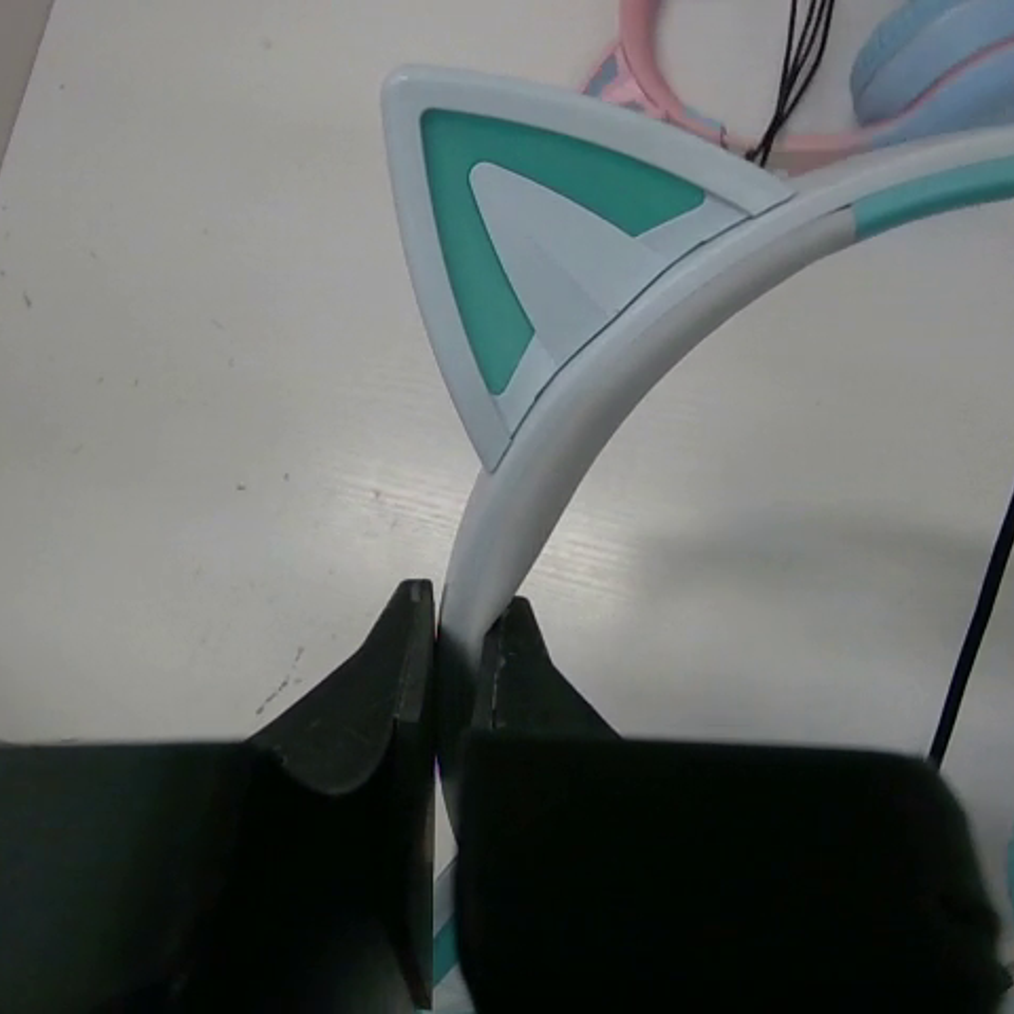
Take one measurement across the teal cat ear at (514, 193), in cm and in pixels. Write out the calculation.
Physical size ≈ 4.0 cm
Endpoints: (402, 72), (622, 311)
Size in the image = sqrt((622 - 402)^2 + (311 - 72)^2) = 325 px
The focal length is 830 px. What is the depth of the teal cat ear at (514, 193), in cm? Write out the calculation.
Depth = focal length * physical size / size in the image = 830 * 4.0 / 325 = 10.2 cm
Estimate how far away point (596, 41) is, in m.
0.426
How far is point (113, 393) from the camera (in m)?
0.453
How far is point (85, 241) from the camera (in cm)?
47.2
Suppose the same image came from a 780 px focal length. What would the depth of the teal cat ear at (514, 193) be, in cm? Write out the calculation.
Depth = focal length * physical size / size in the image = 780 * 4.0 / 325 = 9.6 cm
